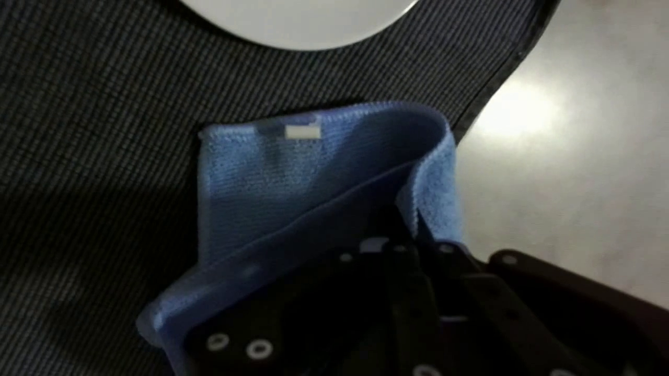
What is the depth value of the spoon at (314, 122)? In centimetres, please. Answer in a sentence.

There isn't a spoon in this view.

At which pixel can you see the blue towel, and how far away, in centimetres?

(251, 183), 17.0 cm

